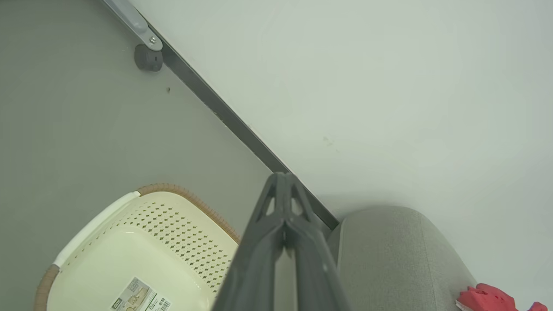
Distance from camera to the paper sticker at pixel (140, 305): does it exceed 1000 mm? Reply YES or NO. NO.
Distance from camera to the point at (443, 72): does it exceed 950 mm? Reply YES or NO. NO.
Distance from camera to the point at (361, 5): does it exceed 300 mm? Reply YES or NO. YES.
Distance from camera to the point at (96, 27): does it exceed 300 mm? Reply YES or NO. YES.
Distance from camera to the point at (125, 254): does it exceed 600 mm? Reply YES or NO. NO.
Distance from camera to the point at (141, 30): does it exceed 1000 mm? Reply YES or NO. NO.
